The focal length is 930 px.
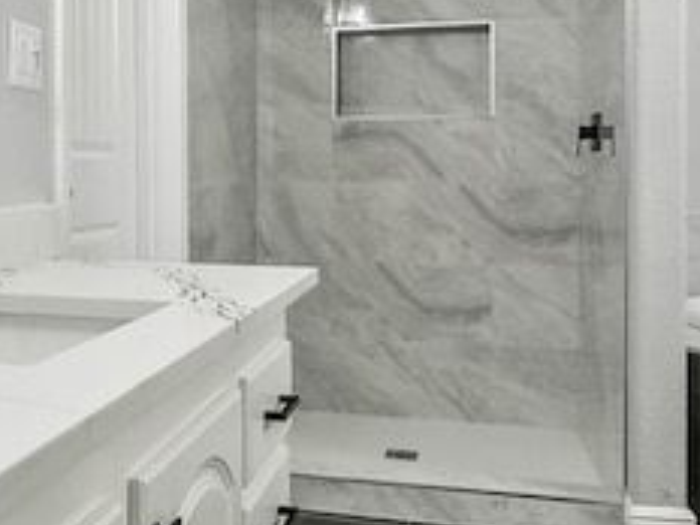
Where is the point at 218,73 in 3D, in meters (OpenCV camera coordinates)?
(-0.44, -0.63, 3.01)

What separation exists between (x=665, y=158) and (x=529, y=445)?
3.96 feet

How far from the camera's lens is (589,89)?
3224mm

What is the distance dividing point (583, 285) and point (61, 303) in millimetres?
2451

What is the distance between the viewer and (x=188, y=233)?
8.72 feet

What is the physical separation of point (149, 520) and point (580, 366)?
2.74m

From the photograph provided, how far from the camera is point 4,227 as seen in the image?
157 cm

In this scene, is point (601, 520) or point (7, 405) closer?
point (7, 405)

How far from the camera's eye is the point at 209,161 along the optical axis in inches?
115

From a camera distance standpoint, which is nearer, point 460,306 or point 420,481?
point 420,481

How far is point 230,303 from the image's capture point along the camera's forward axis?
1.24 metres

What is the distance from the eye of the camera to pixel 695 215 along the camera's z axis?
3353 mm

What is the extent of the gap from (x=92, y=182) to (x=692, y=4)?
219 centimetres

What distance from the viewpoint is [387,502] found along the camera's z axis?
9.05 feet

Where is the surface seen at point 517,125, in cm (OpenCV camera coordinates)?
(59, -51, 348)

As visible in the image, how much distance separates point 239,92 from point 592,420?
1649 millimetres

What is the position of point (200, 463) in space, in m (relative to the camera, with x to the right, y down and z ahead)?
(-0.18, 0.23, 1.11)

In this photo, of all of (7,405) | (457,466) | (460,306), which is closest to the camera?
(7,405)

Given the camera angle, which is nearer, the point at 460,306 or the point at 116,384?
the point at 116,384

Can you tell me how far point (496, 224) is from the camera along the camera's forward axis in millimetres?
3525

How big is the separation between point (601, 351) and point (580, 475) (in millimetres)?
391

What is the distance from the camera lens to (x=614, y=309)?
2.82 meters

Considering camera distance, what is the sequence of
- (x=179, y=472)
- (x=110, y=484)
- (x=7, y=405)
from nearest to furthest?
(x=7, y=405) < (x=110, y=484) < (x=179, y=472)
